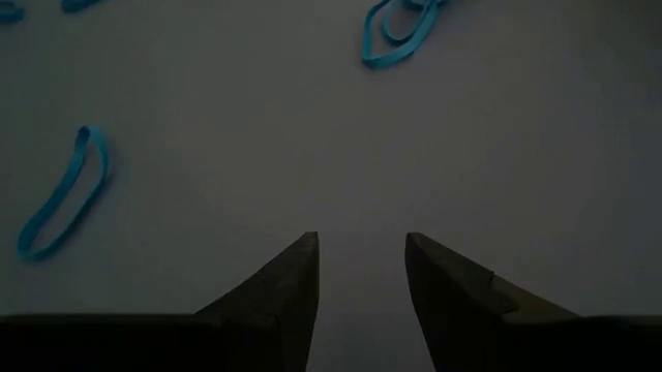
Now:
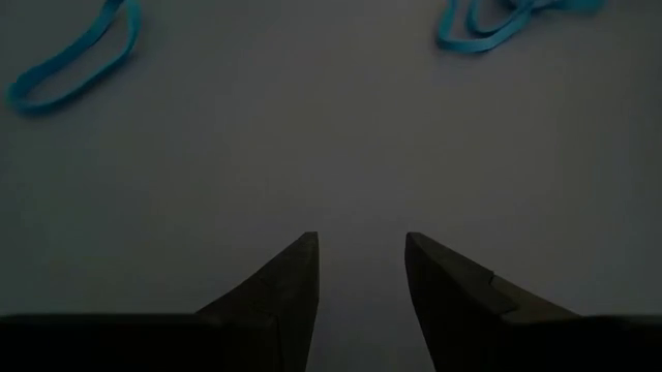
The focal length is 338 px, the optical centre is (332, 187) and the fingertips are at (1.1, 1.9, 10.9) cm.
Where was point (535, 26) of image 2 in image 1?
[445, 17]
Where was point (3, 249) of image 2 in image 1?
out of view
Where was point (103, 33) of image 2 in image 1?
[81, 167]
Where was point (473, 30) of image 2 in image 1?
[391, 40]
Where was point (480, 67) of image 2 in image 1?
[406, 73]
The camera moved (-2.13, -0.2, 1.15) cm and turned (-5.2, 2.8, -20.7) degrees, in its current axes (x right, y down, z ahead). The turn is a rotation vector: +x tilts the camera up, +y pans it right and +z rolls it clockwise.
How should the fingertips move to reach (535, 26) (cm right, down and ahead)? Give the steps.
Match in image 1: (445, 17)
Lens distortion: small
Without the rotation = (445, 17) rotated by (5.2, -2.8, 20.7) degrees = (491, 32)
Shift in x = 491 - 535 = -44 px
Pixels from centre = 491 - 332 = 159 px
Depth = (focal length × move right - pixels from centre × move ahead) / shift = (338 × (-2.13) - 159 × 1.15) / (-44) = (-719.94 - 182.85) / (-44) = -902.79 / (-44) = 20.5 cm
Right of the camera ≈ 12.5 cm
Down from the camera ≈ -10.0 cm
Offset = (right, down, depth) - fingertips = (12.5, -10.0, 20.5) - (1.1, 1.9, 10.9) = (11.4, -11.9, 9.6) cm
Between the fingers? no
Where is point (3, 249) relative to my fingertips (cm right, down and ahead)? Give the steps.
Match in image 1: out of view, so can't triangulate
Depth by eye ≈ 12.5 cm
Right of the camera = (x - centre x) × depth / focal length = (3 - 332) × 12.5 / 338 = -12.2 cm
Down from the camera = (y - centre y) × depth / focal length = (249 - 187) × 12.5 / 338 = 2.3 cm
Offset = (right, down, depth) - fingertips = (-12.2, 2.3, 12.5) - (1.1, 1.9, 10.9) = (-13.3, 0.4, 1.6) cm
Between the fingers? no
